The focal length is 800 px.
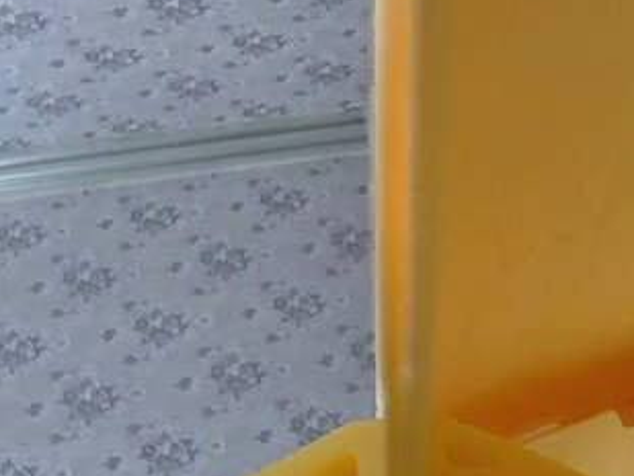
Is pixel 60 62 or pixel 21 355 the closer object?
pixel 60 62

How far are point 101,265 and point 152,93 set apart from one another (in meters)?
0.17

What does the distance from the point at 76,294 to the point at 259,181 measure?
0.21 metres

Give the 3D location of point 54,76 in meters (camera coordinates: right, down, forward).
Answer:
(-0.232, -0.144, 0.725)

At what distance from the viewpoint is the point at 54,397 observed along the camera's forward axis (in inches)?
29.20

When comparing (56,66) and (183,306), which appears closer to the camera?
(56,66)

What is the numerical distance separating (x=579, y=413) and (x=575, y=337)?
0.02 meters

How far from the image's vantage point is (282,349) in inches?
29.87

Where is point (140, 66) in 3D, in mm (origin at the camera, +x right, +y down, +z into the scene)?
(-158, -156, 731)

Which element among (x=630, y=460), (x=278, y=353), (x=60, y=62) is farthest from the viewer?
(x=278, y=353)

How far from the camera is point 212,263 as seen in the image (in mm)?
798

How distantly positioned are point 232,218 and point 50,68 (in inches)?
8.78

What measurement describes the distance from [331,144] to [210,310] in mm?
213

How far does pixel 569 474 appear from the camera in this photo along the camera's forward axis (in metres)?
0.08

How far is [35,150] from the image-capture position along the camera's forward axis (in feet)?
2.68

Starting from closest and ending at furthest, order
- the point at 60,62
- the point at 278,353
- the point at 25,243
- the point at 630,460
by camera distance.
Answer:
the point at 630,460 → the point at 60,62 → the point at 278,353 → the point at 25,243

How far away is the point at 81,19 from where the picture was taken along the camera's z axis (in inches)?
26.20

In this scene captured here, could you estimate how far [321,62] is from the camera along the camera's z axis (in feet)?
2.50

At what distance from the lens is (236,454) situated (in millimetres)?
717

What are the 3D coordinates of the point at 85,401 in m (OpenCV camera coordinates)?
(-0.202, 0.141, 0.741)

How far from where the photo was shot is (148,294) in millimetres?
784

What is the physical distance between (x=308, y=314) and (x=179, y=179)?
0.20m
